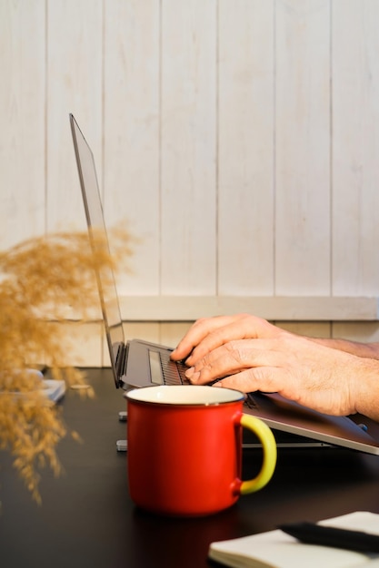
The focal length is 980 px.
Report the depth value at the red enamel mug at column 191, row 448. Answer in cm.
62.6
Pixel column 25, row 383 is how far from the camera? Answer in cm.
50.7
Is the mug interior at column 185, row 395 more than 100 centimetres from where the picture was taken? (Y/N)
N
